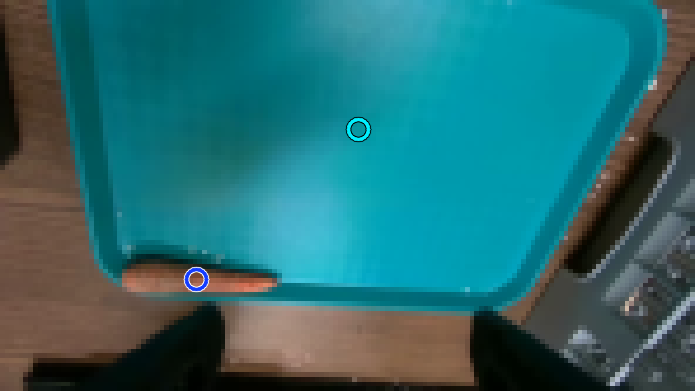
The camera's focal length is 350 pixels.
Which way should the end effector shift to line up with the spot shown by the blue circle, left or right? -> left
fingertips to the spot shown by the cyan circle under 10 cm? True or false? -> false
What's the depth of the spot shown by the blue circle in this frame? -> 30.1 cm
